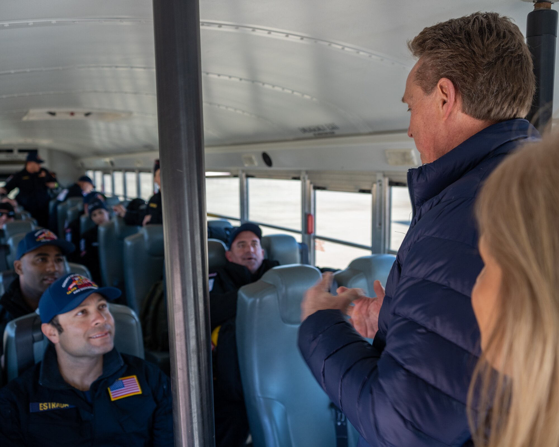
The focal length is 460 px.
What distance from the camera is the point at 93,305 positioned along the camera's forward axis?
235 cm

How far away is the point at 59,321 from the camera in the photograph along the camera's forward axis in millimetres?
2238

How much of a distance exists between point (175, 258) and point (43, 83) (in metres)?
3.81

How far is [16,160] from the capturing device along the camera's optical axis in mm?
11828

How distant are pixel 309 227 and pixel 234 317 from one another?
2.49 meters

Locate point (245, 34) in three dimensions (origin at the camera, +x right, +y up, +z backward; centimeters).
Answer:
(-18, 100, -245)

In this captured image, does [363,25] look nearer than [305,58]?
Yes

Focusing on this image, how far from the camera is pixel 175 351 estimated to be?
0.91 meters

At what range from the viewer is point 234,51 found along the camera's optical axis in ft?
9.11

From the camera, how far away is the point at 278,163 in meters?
5.55

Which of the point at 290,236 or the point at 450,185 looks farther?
the point at 290,236

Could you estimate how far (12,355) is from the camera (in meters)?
2.28

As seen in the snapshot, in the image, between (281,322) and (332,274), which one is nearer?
(332,274)

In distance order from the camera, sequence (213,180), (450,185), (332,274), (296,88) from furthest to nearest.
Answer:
(213,180), (296,88), (332,274), (450,185)

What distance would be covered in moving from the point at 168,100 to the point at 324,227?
4.61 metres

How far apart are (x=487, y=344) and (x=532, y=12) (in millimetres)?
1466

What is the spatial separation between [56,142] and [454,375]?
1180cm

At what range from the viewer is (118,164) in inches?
440

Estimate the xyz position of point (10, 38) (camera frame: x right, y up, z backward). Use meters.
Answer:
(-1.48, 1.02, -2.53)

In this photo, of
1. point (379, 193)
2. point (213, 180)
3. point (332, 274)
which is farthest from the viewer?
point (213, 180)

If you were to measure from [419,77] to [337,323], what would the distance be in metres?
0.63

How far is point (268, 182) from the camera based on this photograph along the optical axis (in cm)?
629

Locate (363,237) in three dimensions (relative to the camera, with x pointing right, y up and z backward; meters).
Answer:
(0.89, -0.15, -4.86)
